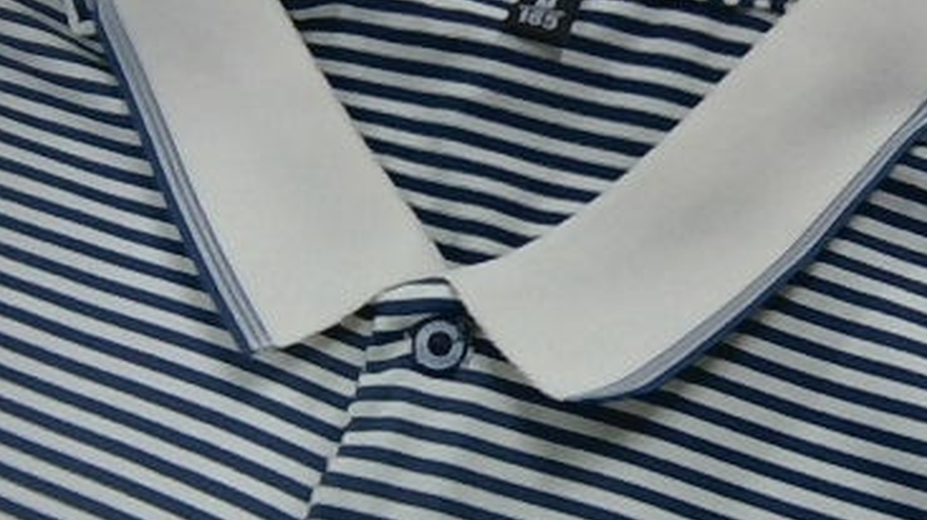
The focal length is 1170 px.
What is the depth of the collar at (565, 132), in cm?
25.2
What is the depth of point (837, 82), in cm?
23.7
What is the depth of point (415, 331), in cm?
23.8
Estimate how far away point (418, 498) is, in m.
0.226
